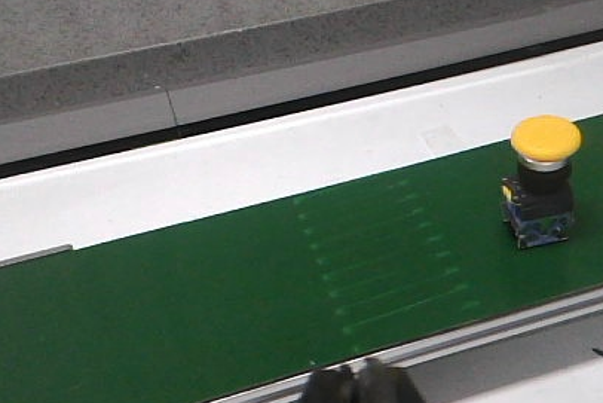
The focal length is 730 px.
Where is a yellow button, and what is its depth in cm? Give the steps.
Pixel: (544, 139)
Endpoints: (511, 138), (581, 138)
Size in pixels = 581 - 511 = 70 px
Actual size ≈ 3.8 cm
Distance = focal length × actual size / size in pixels = 730 × 3.8 / 70 = 39.6 cm
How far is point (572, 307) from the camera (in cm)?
42.1
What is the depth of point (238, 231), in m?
0.479
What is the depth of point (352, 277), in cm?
44.1
